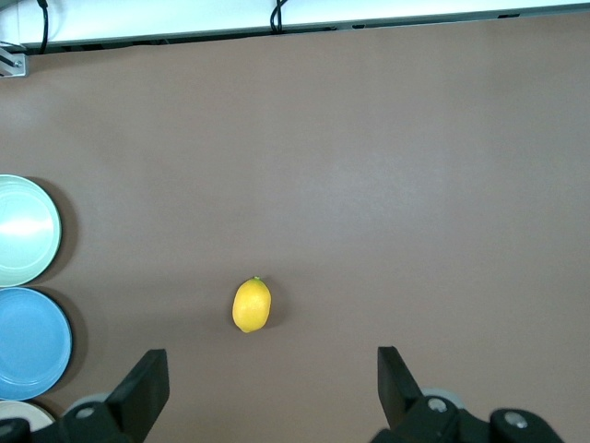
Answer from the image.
<question>What's the straight distance from the blue plate at [35, 336] over to the lemon at [251, 311] (mm)?</question>
<answer>approximately 410 mm</answer>
<question>Give me a length estimate for the lemon at [251, 311]. (in mm)</question>
<answer>approximately 88 mm</answer>
<question>40 mm: is the lemon at [251, 311] wider than that? Return a boolean.</question>
<answer>true</answer>
<question>Depth reading at the blue plate at [35, 336] (mm)?</question>
<answer>approximately 639 mm</answer>
